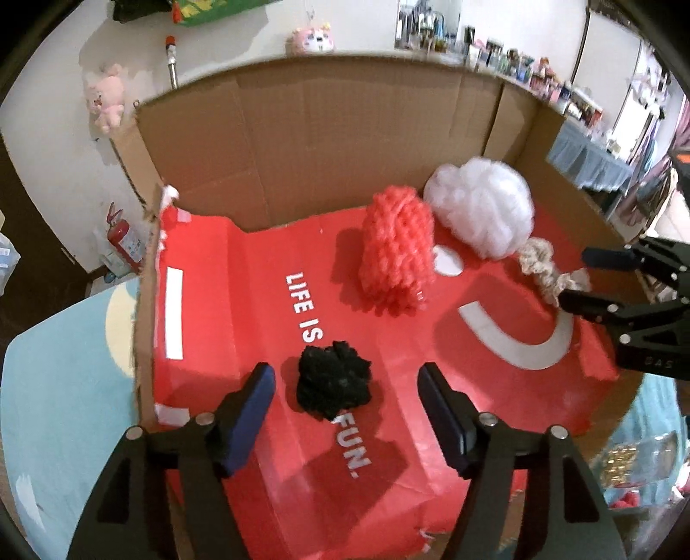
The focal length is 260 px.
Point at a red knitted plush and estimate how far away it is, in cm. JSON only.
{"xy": [396, 271], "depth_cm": 14.3}
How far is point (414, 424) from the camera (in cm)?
13.9
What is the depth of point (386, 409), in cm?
14.4
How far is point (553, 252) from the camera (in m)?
0.215
